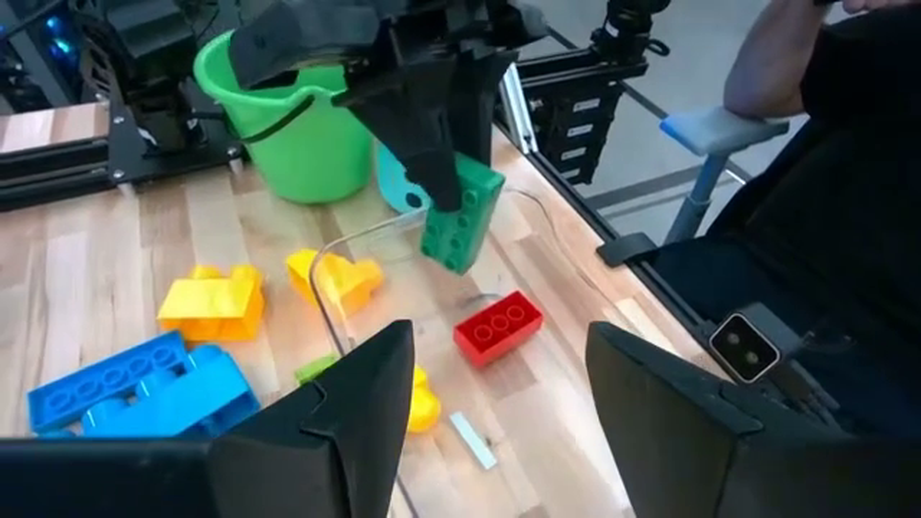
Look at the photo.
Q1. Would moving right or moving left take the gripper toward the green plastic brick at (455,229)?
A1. left

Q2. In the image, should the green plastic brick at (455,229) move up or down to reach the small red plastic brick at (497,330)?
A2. down

